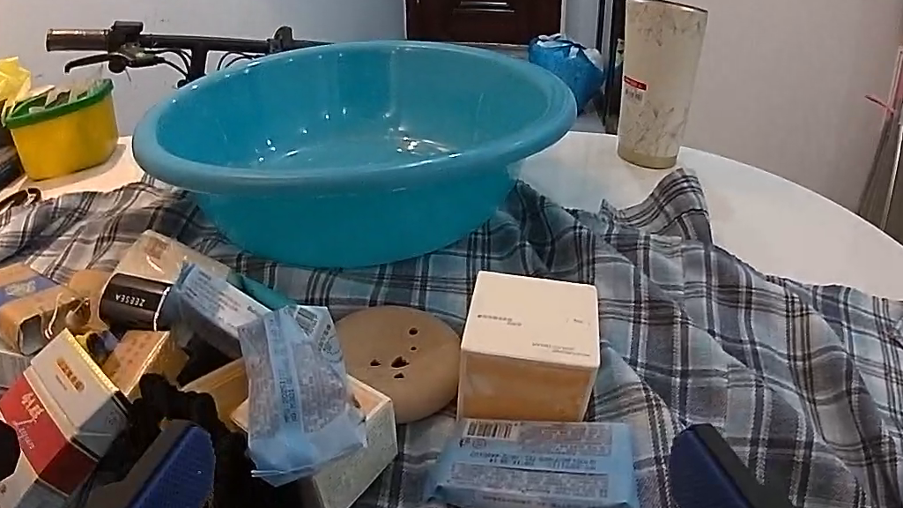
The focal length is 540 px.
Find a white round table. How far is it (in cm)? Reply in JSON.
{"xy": [837, 227], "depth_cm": 42.6}
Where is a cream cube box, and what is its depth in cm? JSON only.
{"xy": [529, 351], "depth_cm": 22.2}
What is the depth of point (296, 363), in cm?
19.5
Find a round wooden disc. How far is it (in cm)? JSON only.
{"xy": [396, 364], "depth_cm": 28.2}
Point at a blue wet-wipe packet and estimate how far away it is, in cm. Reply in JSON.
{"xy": [533, 470], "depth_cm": 20.7}
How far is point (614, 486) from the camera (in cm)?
19.3
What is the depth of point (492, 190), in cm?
36.3
